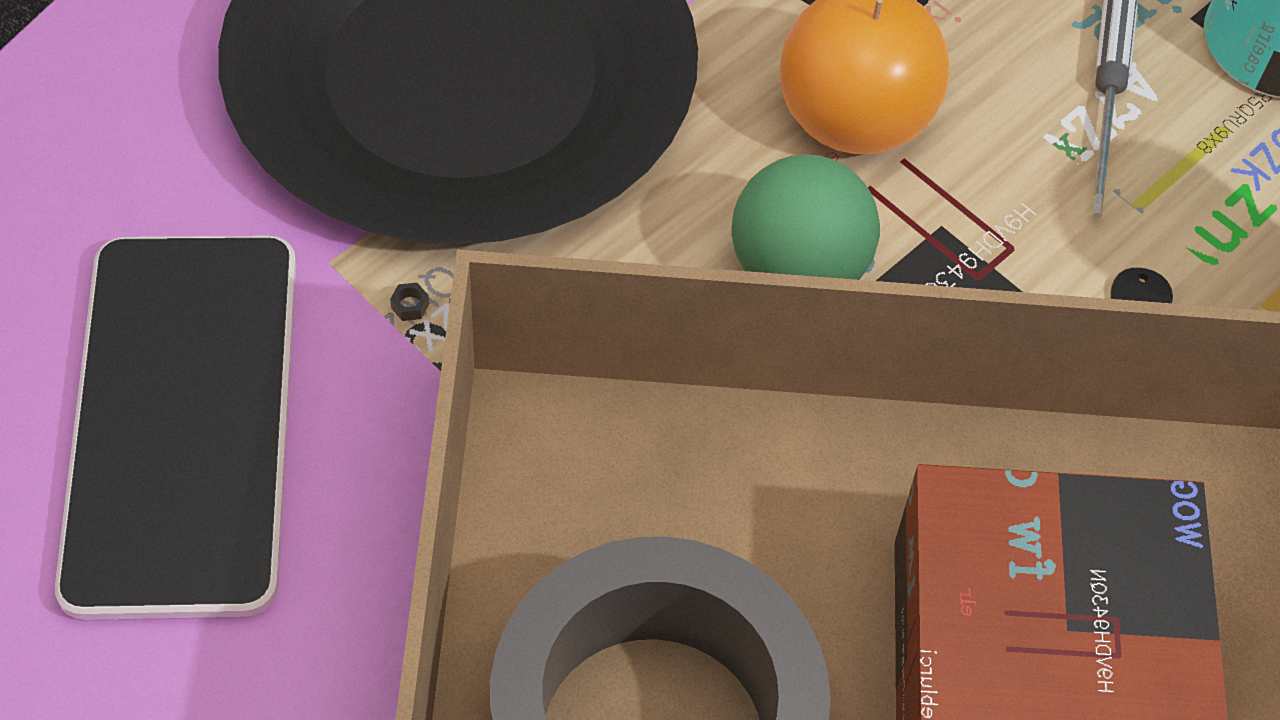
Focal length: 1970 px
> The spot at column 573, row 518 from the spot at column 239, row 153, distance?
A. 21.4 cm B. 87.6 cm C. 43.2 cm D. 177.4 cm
A.
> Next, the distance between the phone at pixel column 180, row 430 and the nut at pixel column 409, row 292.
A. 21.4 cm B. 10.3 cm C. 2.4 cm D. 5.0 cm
B.
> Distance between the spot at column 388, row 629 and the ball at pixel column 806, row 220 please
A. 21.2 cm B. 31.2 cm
A.
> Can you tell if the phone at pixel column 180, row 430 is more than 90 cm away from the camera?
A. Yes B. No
B.
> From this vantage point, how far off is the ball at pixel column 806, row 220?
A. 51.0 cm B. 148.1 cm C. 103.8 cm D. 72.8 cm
D.
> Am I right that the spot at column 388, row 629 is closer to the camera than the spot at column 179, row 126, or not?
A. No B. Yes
B.
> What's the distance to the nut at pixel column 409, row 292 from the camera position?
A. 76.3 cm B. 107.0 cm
A.
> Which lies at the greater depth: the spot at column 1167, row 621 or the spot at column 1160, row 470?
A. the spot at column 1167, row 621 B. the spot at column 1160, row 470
B.
